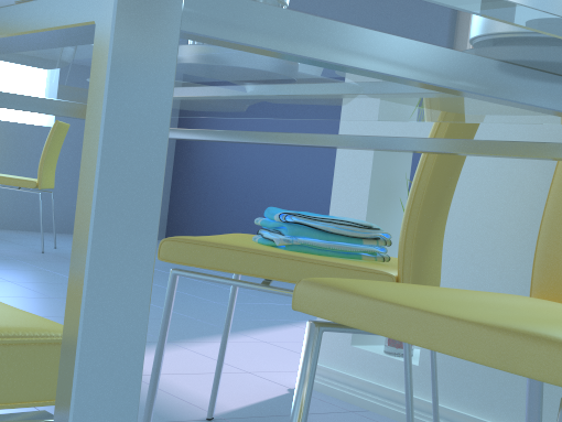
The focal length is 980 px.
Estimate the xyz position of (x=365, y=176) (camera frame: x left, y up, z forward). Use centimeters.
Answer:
(-20, 8, 233)

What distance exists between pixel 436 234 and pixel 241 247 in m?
0.32

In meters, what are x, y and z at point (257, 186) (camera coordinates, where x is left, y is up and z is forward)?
(0.15, 0.16, 6.28)

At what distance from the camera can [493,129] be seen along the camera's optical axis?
2046mm

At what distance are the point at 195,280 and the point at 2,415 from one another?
13.3 ft

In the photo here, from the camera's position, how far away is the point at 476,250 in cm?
206

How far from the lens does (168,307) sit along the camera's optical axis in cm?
159

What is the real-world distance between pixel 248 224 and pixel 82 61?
5416 mm

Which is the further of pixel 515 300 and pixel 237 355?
pixel 237 355

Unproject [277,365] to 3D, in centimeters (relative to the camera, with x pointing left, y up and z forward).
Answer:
(1, -42, 266)

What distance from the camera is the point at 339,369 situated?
2345 millimetres

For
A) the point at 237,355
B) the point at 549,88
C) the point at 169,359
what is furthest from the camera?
the point at 237,355

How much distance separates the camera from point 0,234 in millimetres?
5930

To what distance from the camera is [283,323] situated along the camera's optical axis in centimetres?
350

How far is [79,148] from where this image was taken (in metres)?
6.60

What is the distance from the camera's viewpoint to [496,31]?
545mm

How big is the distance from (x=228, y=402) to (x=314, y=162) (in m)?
3.81

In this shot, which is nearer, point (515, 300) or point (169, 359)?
point (515, 300)

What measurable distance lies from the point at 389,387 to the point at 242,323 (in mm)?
1216

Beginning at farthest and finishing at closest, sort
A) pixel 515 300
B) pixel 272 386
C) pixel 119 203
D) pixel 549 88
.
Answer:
1. pixel 272 386
2. pixel 515 300
3. pixel 549 88
4. pixel 119 203

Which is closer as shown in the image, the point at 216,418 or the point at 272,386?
the point at 216,418

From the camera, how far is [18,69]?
107cm

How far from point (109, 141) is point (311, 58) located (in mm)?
198
